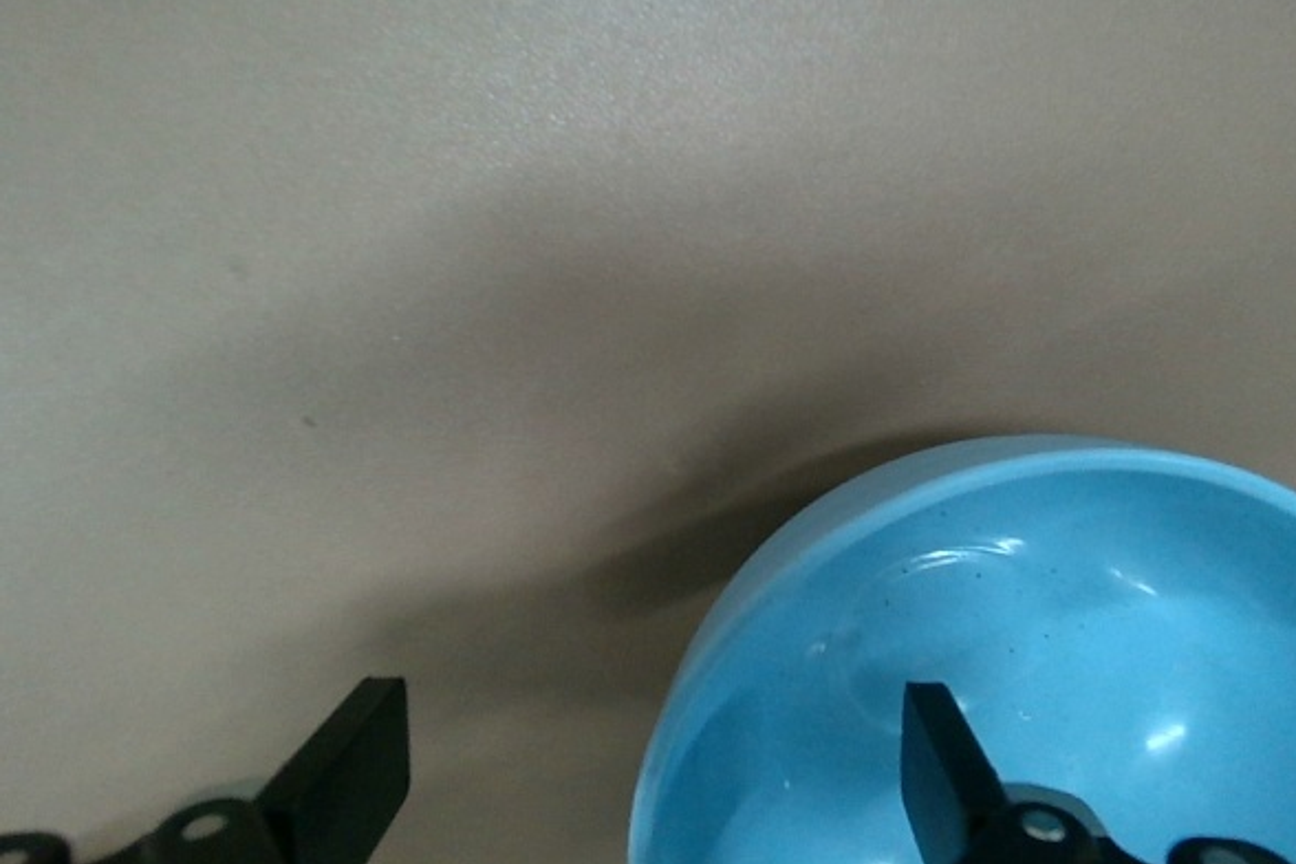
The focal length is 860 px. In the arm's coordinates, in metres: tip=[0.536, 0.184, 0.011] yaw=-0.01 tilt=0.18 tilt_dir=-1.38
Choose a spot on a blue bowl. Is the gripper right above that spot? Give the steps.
Blue bowl: pixel (1169, 644)
Spot straight below the gripper: (658, 702)
Error right in the image: about 0.103 m
Error up in the image: about 0.005 m
Image right, in the arm's axes = (cos(yaw), sin(yaw)) = (cos(-0.01), sin(-0.01)) = (1.000, -0.010)
Image up, in the arm's axes = (-sin(yaw), cos(yaw)) = (0.010, 1.000)
Move = error right * image right + error up * image up = 0.103 * (1.000, -0.010) + 0.005 * (0.010, 1.000) = (0.103, 0.004) m
Goal = tip + move = (0.536, 0.184) + (0.103, 0.004) = (0.639, 0.188) m
Length of the move = sqrt(0.103^2 + 0.004^2) = 0.103 m
Lined up (within 0.02 m)? 0.103 >= 0.02, so no
